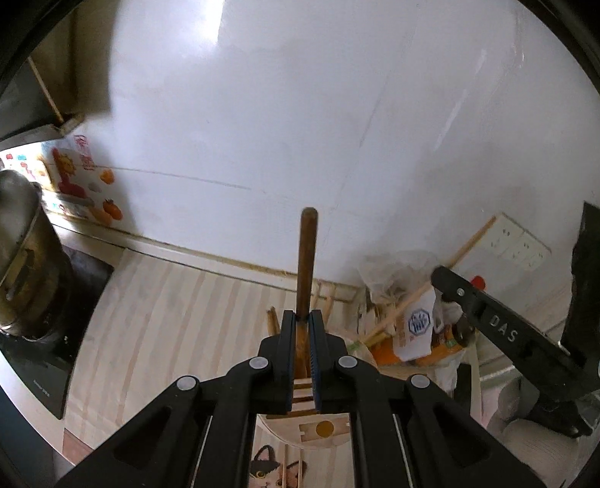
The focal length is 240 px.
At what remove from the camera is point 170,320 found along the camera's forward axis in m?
0.382

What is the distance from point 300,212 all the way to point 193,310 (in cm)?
28.0

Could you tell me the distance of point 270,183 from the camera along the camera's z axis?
30.5 cm

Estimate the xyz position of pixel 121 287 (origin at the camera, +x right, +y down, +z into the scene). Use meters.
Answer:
(-0.384, 0.087, 0.386)

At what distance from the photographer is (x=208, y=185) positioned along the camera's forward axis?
315mm

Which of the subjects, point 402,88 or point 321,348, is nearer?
point 321,348

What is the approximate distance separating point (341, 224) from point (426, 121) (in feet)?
0.634

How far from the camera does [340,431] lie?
0.175 m

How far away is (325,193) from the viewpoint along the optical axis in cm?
30.7

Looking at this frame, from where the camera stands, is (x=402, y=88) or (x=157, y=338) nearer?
(x=402, y=88)

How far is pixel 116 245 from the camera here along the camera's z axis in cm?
44.2

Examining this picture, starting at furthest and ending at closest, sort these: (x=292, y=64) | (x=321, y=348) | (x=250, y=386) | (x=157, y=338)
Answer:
1. (x=157, y=338)
2. (x=292, y=64)
3. (x=321, y=348)
4. (x=250, y=386)

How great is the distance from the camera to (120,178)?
30.8 centimetres

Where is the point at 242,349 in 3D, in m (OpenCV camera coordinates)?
(-0.105, 0.192, 0.386)

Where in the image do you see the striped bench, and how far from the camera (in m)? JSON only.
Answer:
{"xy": [165, 313], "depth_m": 0.386}

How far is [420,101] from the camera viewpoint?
0.190 m

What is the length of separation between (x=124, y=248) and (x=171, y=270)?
0.501ft

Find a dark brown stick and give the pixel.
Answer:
(307,264)

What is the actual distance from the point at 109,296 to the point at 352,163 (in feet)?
1.709
